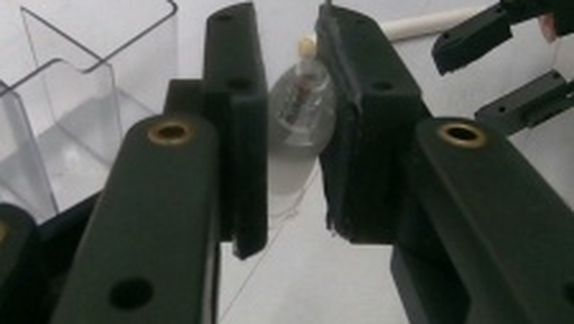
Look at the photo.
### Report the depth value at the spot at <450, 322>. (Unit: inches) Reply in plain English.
The spot at <450, 322> appears at a camera distance of 3.2 in.

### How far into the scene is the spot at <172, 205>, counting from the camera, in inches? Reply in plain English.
The camera sees the spot at <172, 205> at a depth of 2.6 in.

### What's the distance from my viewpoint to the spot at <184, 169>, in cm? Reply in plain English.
In camera coordinates, the spot at <184, 169> has a depth of 7.2 cm.

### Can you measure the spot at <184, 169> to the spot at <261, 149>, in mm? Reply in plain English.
The spot at <184, 169> and the spot at <261, 149> are 20 mm apart.

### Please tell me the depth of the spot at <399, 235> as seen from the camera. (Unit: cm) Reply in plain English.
Measured from the camera, the spot at <399, 235> is 9.4 cm away.

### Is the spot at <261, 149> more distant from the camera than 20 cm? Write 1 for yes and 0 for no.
0

